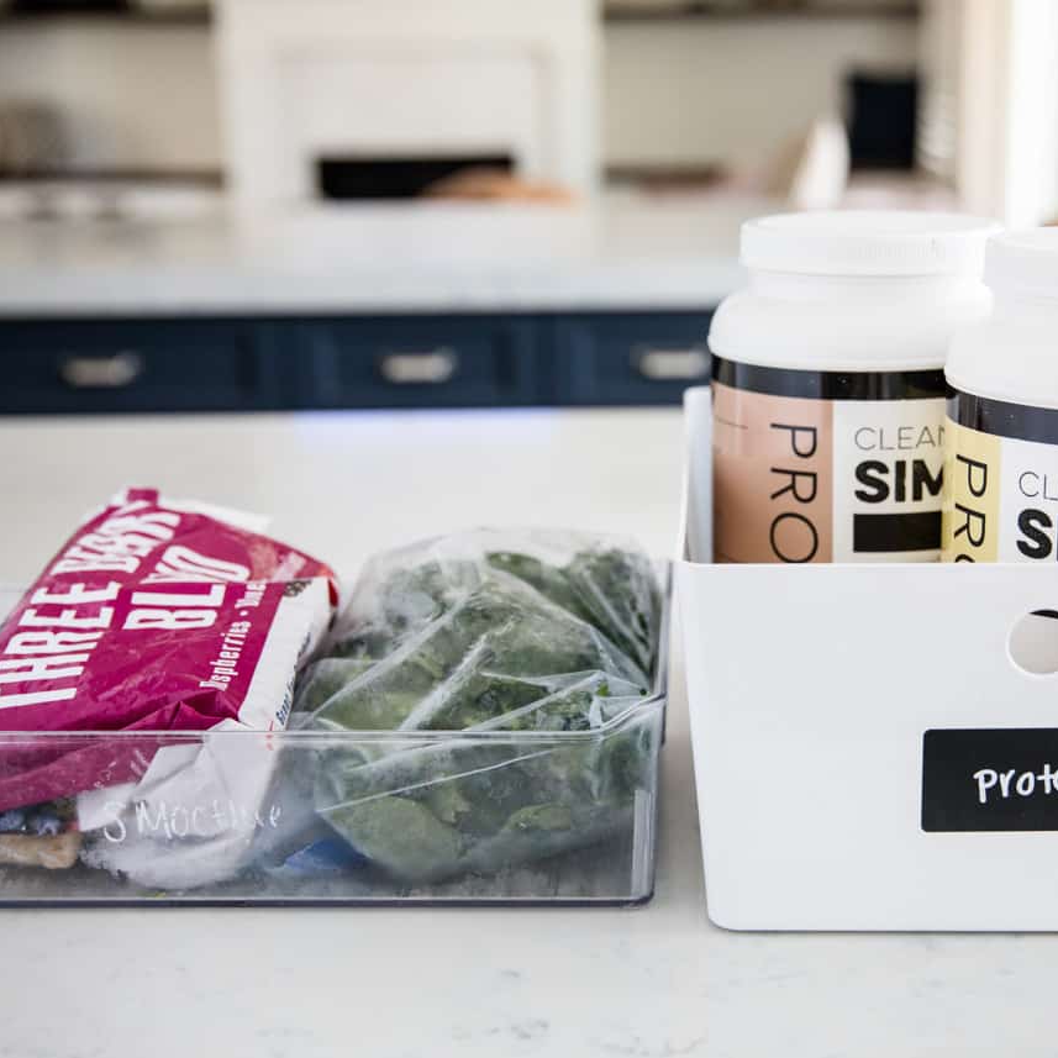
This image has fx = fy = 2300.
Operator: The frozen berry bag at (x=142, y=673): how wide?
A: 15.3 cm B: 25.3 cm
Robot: A: 15.3 cm
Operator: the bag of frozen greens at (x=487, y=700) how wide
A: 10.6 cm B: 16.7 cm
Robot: B: 16.7 cm
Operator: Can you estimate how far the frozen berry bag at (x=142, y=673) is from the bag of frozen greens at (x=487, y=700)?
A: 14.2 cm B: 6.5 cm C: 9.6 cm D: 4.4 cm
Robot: A: 14.2 cm
